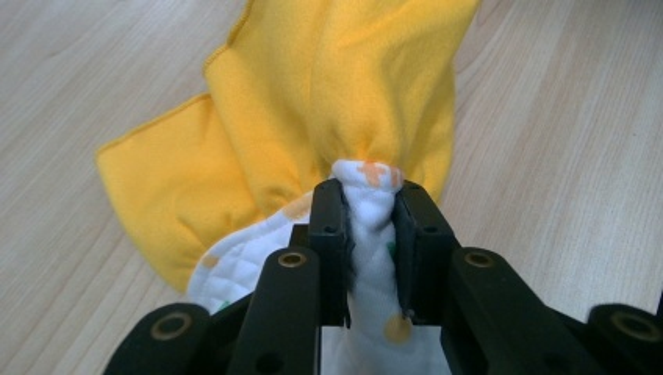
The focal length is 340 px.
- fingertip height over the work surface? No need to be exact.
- about 6 centimeters
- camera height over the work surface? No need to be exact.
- about 17 centimeters
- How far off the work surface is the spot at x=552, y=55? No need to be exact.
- about 0 centimeters
